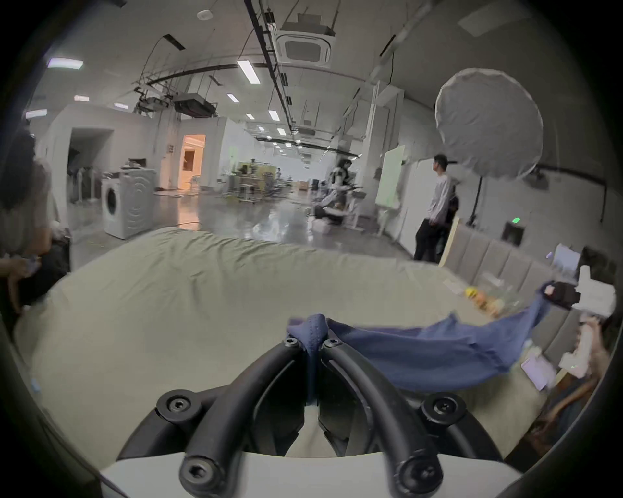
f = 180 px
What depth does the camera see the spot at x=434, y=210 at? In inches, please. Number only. 94.7
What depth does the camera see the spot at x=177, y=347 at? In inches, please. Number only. 11.4
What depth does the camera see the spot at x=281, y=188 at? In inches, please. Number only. 263.7
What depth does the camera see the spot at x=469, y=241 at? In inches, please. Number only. 35.9
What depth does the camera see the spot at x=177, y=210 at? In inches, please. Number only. 129.6
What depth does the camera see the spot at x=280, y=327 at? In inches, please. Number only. 16.9
